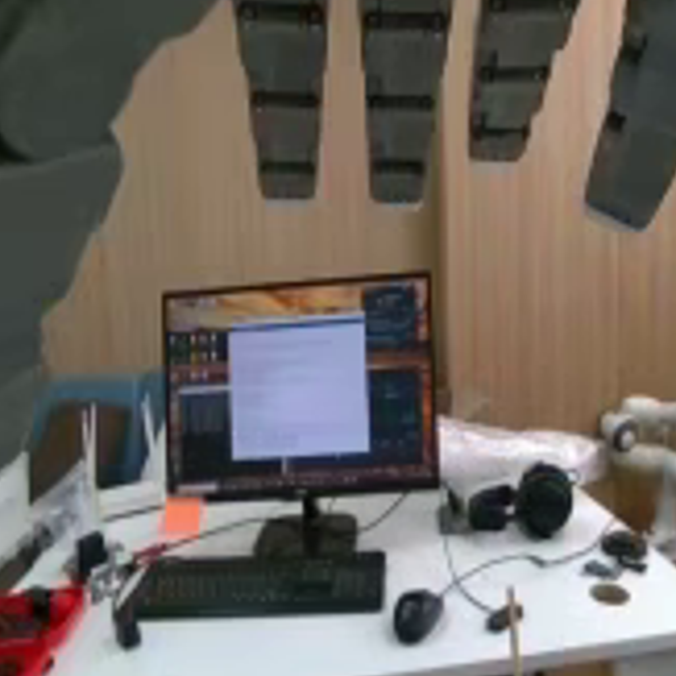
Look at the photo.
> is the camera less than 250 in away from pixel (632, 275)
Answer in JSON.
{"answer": true}
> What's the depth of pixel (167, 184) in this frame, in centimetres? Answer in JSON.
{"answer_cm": 271.4}
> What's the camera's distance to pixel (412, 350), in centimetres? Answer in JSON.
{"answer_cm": 110.5}
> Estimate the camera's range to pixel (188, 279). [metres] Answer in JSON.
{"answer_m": 2.732}
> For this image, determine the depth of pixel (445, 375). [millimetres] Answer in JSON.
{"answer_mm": 2664}
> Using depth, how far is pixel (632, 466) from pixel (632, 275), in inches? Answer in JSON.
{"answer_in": 27.8}
